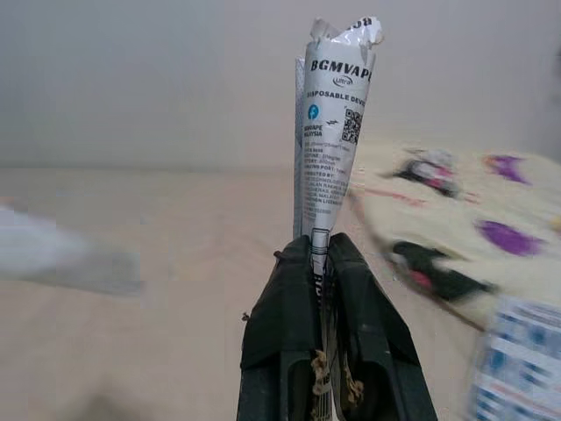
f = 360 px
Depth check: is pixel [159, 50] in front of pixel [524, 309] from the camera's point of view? no
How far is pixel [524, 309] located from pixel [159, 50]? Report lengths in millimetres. 911 mm
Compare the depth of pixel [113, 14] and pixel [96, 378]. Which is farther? pixel [113, 14]
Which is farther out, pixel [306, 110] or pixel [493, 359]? pixel [493, 359]
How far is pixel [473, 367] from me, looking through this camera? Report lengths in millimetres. 493 mm
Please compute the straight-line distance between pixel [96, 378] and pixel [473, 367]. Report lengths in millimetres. 504 mm
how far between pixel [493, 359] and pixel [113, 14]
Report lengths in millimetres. 1011 mm
